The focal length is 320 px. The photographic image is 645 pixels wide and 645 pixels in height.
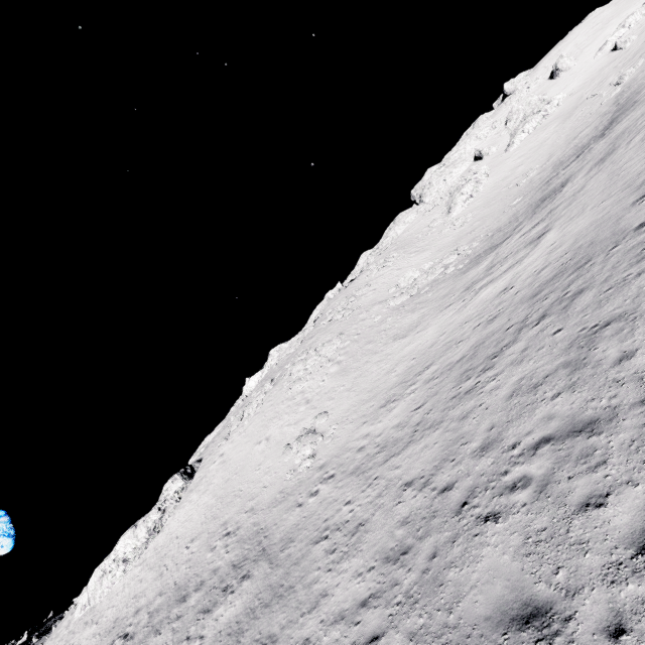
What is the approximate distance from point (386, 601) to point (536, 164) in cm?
4876

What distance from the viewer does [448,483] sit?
9.78 metres

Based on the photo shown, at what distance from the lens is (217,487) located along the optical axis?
28.2 meters

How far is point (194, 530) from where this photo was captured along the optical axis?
974 inches

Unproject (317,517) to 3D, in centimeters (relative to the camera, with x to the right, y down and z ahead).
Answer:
(-21, 885, 1464)

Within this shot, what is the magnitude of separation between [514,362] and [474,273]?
600 inches

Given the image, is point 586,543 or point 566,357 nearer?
point 586,543

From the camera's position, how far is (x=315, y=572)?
11484mm

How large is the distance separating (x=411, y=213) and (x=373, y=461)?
59.8 m

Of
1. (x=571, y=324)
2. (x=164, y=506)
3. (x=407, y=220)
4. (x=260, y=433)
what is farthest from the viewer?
(x=407, y=220)

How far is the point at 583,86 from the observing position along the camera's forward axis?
46719 millimetres

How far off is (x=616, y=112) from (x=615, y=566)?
43606mm

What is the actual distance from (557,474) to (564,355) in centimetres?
445

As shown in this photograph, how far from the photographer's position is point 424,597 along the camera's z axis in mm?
7395

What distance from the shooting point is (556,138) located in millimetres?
41438

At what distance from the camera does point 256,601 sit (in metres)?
13.0

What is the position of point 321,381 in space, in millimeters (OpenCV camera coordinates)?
(-46, 5327, 29141)

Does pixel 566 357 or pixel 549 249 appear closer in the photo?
pixel 566 357

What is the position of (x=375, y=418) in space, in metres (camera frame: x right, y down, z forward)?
(3.02, 5.50, 18.44)

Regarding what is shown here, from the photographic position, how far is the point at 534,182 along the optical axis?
1390 inches

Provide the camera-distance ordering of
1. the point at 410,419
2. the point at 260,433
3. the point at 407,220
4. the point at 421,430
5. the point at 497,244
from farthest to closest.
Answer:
the point at 407,220, the point at 260,433, the point at 497,244, the point at 410,419, the point at 421,430

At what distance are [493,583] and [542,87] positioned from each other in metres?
77.7

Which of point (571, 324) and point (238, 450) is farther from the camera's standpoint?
point (238, 450)
